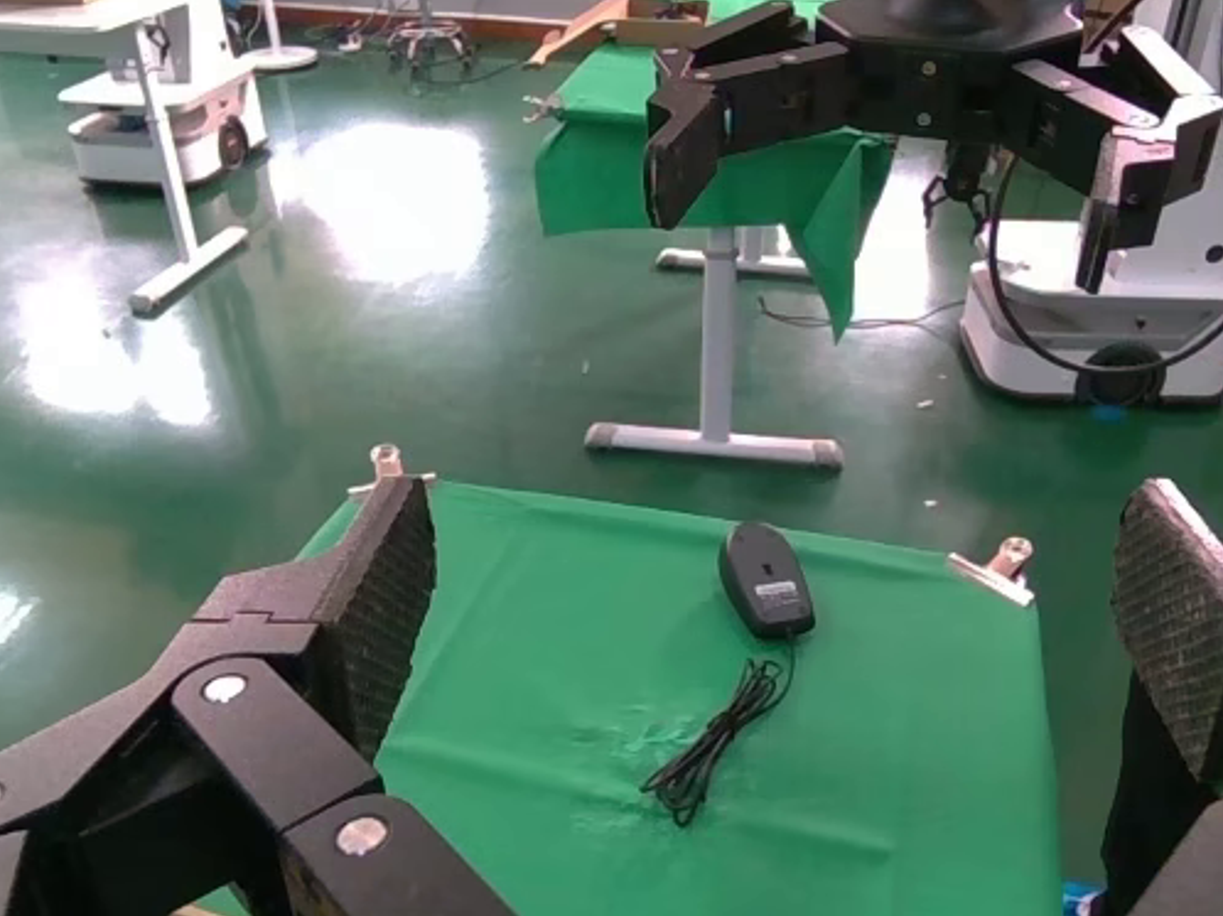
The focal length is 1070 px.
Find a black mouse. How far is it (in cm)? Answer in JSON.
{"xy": [764, 580], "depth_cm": 83.4}
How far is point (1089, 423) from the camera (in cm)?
250.1
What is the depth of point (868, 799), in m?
0.69
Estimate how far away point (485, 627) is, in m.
0.81
